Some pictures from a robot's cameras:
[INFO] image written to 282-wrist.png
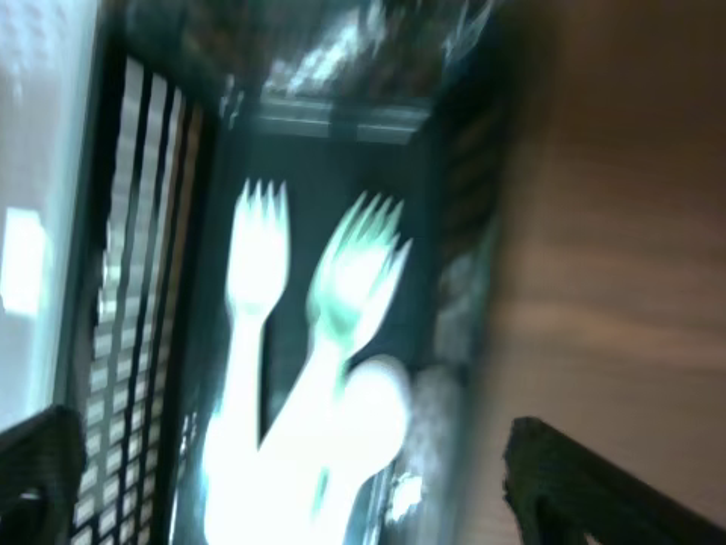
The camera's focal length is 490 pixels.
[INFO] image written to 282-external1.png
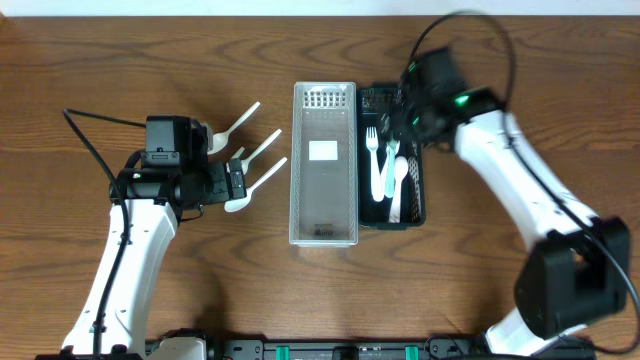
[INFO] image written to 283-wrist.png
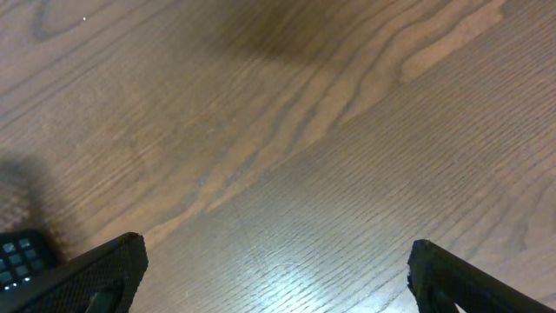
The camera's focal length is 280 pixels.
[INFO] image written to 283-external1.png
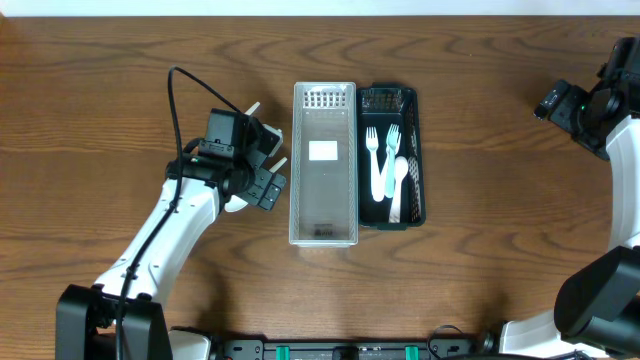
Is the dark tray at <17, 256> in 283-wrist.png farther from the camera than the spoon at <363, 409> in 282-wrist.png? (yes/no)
Yes
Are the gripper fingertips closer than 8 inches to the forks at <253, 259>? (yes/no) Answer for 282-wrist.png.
Yes
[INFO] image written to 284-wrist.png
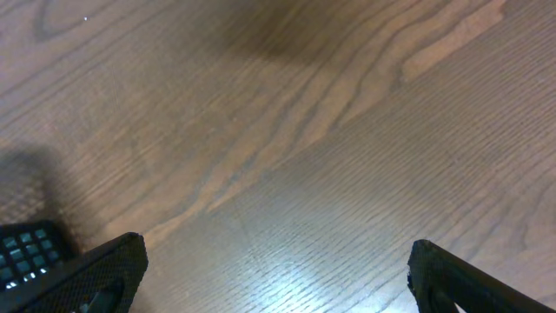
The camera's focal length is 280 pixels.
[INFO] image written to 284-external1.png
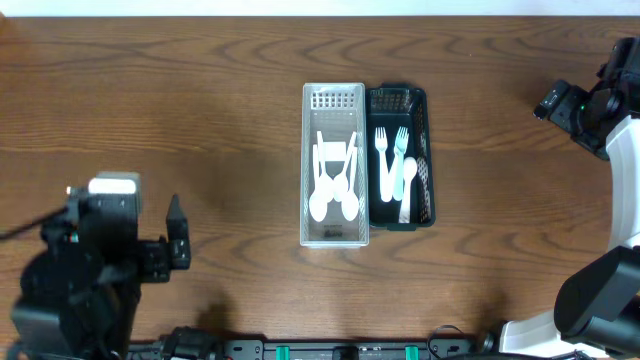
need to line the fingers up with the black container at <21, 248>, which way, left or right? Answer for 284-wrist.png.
Left
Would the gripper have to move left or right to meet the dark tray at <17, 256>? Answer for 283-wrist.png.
Left
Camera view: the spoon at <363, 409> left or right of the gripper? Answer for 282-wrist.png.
Right
